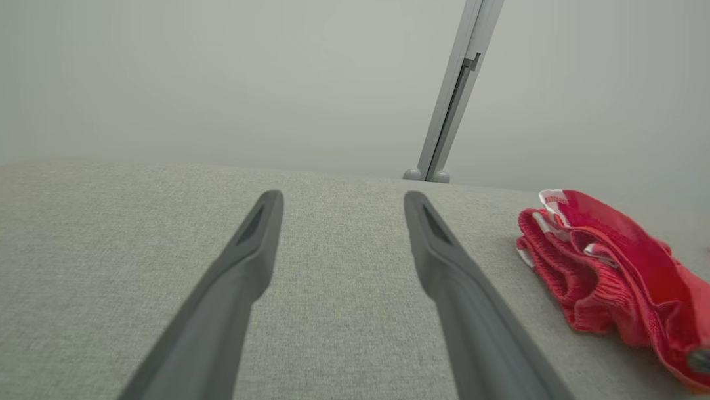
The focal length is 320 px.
Q1. Depth order question: does pixel (74, 229) come after pixel (90, 98) going away from the camera?
A1. No.

Q2. Is pixel (134, 244) nearer to the camera than pixel (218, 60), or the other way round?
A2. Pixel (134, 244).

Q3. Depth of pixel (271, 122) from the viewer in mm?
A3. 645 mm.

Q4. If you stretched a string from pixel (74, 229) straight to pixel (90, 98), how long would it be in mm?
A4. 481 mm.

Q5. Distance from camera: which is greater, pixel (63, 71) or pixel (336, 221)?
A5. Pixel (63, 71).

